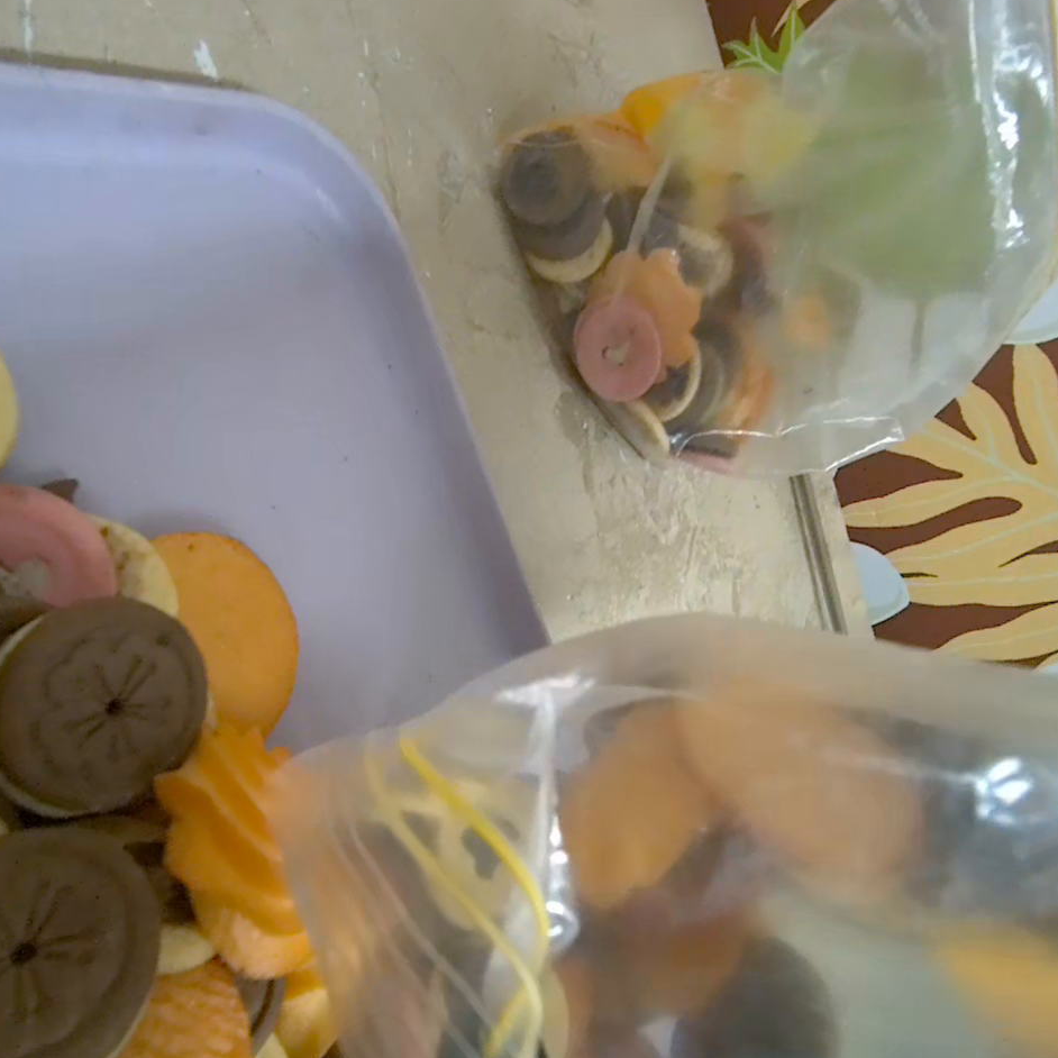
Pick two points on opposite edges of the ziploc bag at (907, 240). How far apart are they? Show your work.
Physical span ≈ 12.4 cm
Opposite edges: (811, 29), (971, 378)
Apparent span = sqrt((971 - 811)^2 + (378 - 29)^2) = 384 px
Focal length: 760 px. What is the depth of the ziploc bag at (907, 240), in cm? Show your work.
Depth = focal length * physical span / apparent span = 760 * 12.4 / 384 = 24.5 cm
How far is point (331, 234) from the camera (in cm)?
19.9
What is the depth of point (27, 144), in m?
0.143
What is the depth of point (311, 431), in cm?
18.4
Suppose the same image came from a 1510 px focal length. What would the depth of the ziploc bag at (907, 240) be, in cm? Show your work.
Depth = focal length * physical span / apparent span = 1510 * 12.4 / 384 = 48.8 cm
